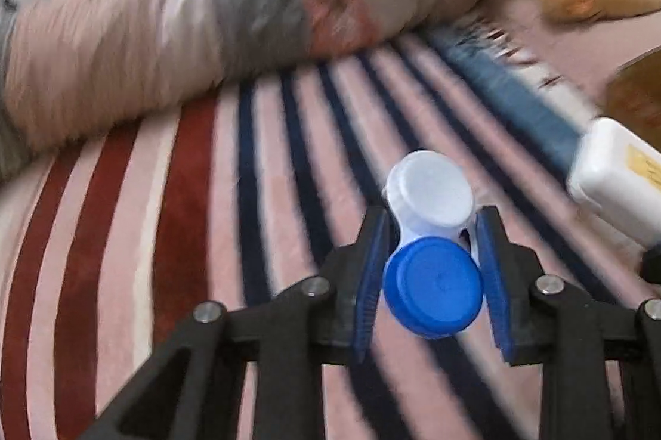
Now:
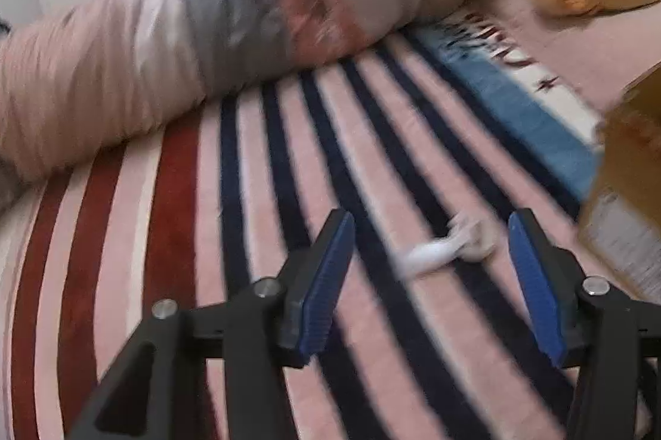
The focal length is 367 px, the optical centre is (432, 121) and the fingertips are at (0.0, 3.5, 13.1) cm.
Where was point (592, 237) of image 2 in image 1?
[591, 213]
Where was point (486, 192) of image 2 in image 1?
[492, 172]
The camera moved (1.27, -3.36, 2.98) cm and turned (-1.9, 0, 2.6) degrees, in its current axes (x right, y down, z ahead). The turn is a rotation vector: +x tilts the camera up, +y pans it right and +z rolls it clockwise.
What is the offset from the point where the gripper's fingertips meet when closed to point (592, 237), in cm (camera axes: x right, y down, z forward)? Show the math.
Same point in image 1: (591, 213)
Lens distortion: too large to triangulate
Estimated depth ~ 29.5 cm
Right of the camera ~ 14.4 cm
Down from the camera ~ 10.4 cm
From the fingertips = (right, down, depth) - fingertips = (14.4, 10.4, 29.5) - (0.0, 3.5, 13.1) = (14.4, 6.9, 16.4) cm
If I closed now, would that point be between the fingertips? no
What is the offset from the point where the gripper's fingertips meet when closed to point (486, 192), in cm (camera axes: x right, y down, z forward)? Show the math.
Same point in image 1: (492, 172)
Lens distortion: small
Without the rotation = (492, 172) rotated by (1.9, 0, -2.6) degrees = (494, 157)
Disparity in y = 157 - 192 = -35 px
Pixels from centre = 157 - 121 = 36 px
Depth = (focal length * move down - pixels from centre * move ahead) / disparity = (367 * (-3.36) - 36 * 2.98) / (-35) = (-1233.12 - 107.28) / (-35) = -1340.4 / (-35) = 38.3 cm
Right of the camera ~ 5.7 cm
Down from the camera ~ 7.6 cm
From the fingertips = (right, down, depth) - fingertips = (5.7, 7.6, 38.3) - (0.0, 3.5, 13.1) = (5.7, 4.1, 25.2) cm
If I closed now, would that point be between the fingertips? no
